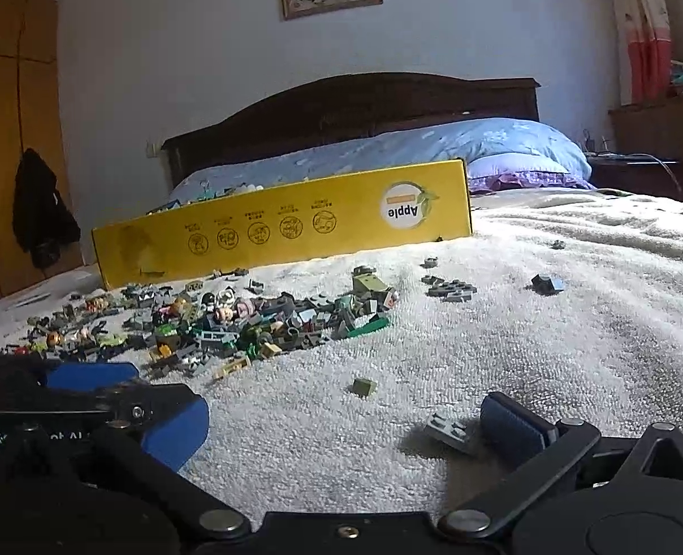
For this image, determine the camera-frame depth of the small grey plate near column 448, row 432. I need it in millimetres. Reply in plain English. Looking through the camera, the small grey plate near column 448, row 432 is about 134 mm away.
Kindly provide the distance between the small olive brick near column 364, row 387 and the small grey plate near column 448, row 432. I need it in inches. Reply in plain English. The estimated distance from the small grey plate near column 448, row 432 to the small olive brick near column 364, row 387 is 1.9 in.
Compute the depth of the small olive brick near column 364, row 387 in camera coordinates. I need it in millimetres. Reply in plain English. Seen from the camera, the small olive brick near column 364, row 387 lies at a depth of 174 mm.
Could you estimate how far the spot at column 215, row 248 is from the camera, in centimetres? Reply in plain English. The range from the camera to the spot at column 215, row 248 is 51.3 cm.
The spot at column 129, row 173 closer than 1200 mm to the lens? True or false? false
